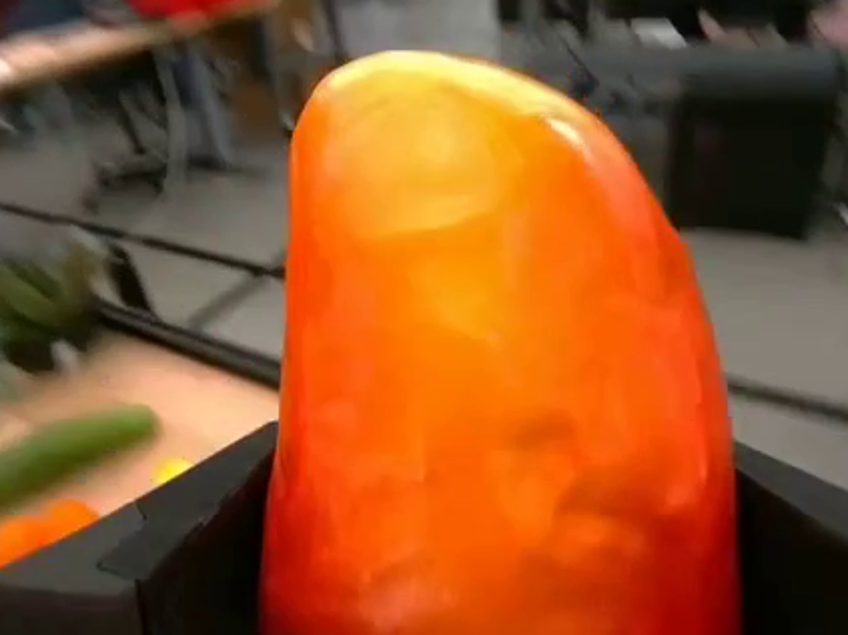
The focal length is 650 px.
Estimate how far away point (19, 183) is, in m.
3.43
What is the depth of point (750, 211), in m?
2.16
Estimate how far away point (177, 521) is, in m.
0.07
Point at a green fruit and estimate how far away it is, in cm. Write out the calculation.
Pixel: (31, 461)
Edge pixels: (18, 439), (42, 487)
Size in the image = √((42 − 18)² + (487 − 439)²) = 54 px
True size ≈ 3.8 cm
Distance from the camera = focal length × true size ÷ size in the image = 650 × 3.8 ÷ 54 = 45.7 cm
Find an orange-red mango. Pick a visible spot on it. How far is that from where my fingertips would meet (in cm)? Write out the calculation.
Where the fingertips would meet: pixel (472, 443), depth ≈ 10.9 cm
Orange-red mango: pixel (502, 527), depth ≈ 6.7 cm
Ahead = object depth − fingertip depth = 6.7 − 10.9 = -4.2 cm
Right of the fingertips ≈ -0.1 cm
Down from the fingertips ≈ 0.2 cm
Straight-line distance = √(ahead² + right² + down²) = √((-4.2)² + (-0.1)² + 0.2²) = 4.2 cm
